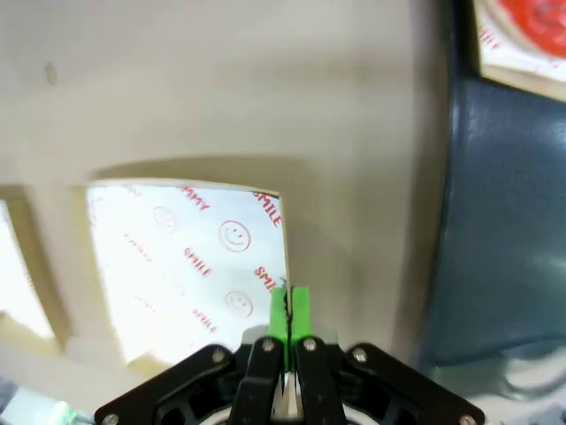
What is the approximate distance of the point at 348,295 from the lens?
0.641 ft

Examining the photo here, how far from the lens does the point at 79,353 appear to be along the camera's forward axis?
0.810 feet

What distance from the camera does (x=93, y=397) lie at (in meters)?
0.276

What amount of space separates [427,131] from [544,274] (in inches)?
5.53

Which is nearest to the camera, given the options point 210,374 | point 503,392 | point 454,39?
point 210,374

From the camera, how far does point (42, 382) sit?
286mm

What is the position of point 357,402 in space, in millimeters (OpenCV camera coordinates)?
(25, 61, 93)

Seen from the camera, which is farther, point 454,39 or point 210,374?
point 454,39

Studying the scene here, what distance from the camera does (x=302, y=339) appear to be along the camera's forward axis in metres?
0.105

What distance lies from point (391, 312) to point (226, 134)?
0.495 ft

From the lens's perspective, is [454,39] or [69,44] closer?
[454,39]

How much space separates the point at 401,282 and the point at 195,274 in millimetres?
126

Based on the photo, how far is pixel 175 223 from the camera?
173mm

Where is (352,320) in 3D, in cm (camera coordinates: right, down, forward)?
(4.6, 6.6, 20.3)

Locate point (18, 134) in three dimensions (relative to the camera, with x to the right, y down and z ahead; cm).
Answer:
(-19.4, -6.3, 17.1)

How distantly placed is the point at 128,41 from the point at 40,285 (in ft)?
0.621

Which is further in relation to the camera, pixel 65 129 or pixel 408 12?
pixel 65 129

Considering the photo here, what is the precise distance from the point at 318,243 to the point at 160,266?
0.097 m

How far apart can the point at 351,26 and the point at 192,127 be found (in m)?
0.099

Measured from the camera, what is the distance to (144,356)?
0.216 m

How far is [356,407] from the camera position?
0.094 m

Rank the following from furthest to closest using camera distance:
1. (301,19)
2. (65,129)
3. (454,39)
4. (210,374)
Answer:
(65,129) > (301,19) > (454,39) > (210,374)

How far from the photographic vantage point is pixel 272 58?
5.80 inches
